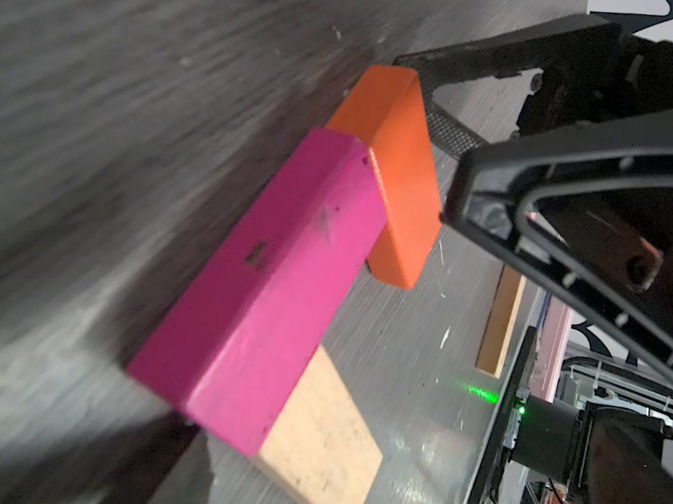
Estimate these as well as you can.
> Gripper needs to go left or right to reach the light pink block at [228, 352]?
The light pink block at [228, 352]? left.
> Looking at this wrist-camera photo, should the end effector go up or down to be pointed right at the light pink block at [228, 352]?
Up.
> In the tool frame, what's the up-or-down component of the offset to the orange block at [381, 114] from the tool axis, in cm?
Roughly 5.3 centimeters up.
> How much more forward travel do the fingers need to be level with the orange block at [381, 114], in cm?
I'd say 4.4 centimeters.
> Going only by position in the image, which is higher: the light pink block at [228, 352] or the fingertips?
In the image, the light pink block at [228, 352] appears higher than the fingertips.
